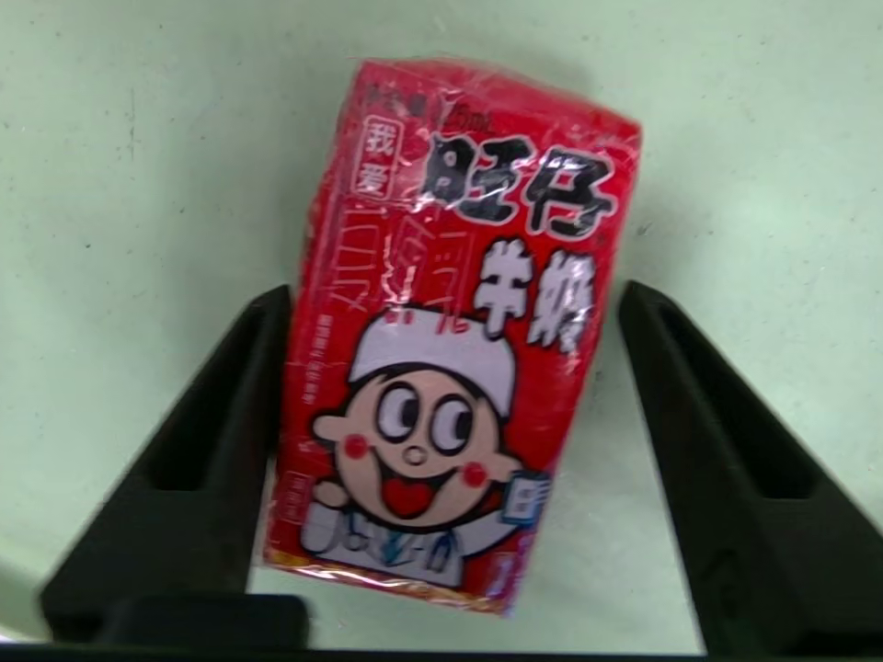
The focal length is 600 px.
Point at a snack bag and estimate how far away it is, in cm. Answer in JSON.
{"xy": [468, 208], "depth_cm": 8.5}
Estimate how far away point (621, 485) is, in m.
0.124
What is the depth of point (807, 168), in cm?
10.3
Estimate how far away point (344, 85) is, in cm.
10.7
